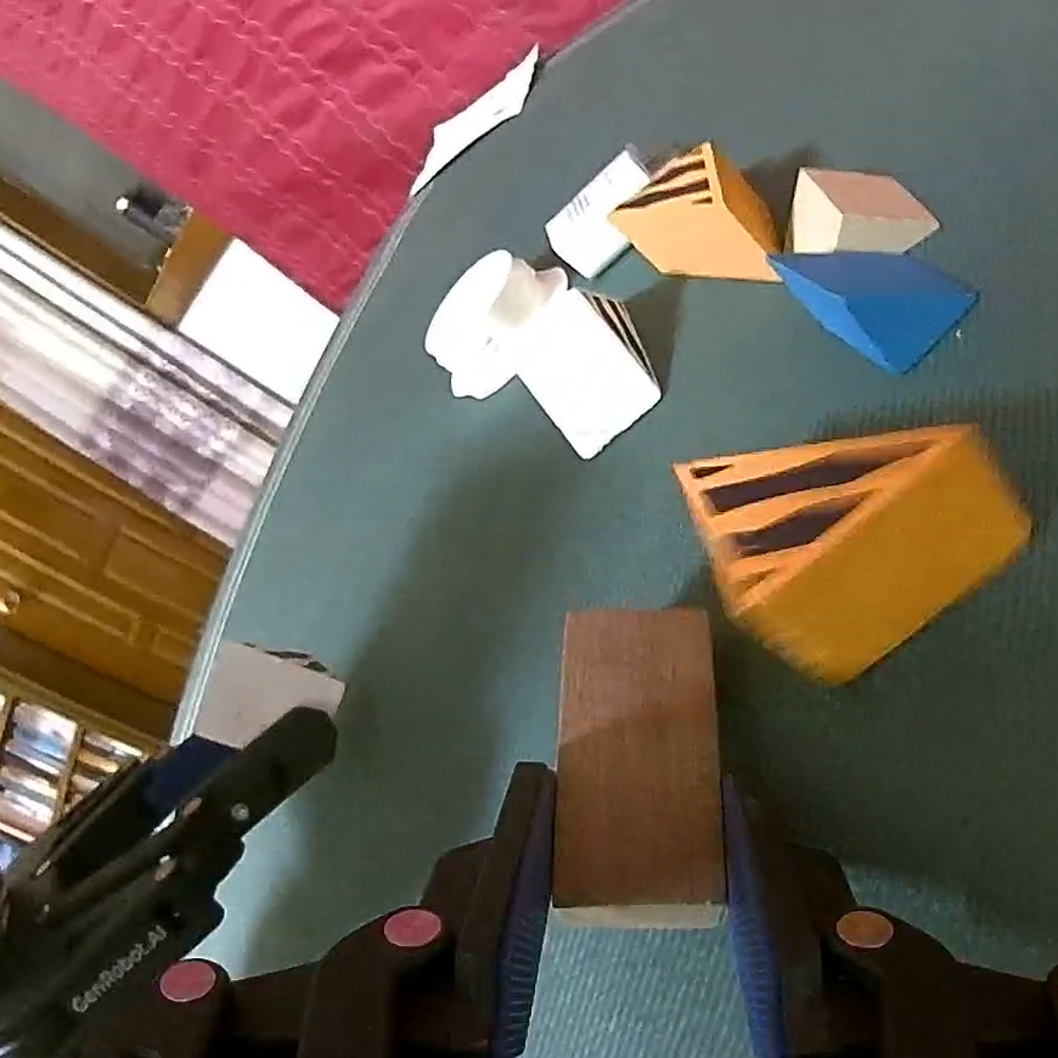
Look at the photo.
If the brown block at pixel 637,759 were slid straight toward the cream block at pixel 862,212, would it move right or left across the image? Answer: Right
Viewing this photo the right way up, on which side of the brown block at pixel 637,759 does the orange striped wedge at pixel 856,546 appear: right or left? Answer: Right
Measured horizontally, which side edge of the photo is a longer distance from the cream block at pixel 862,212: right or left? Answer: Left
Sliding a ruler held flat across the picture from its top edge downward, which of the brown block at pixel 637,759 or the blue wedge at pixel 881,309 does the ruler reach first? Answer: The blue wedge
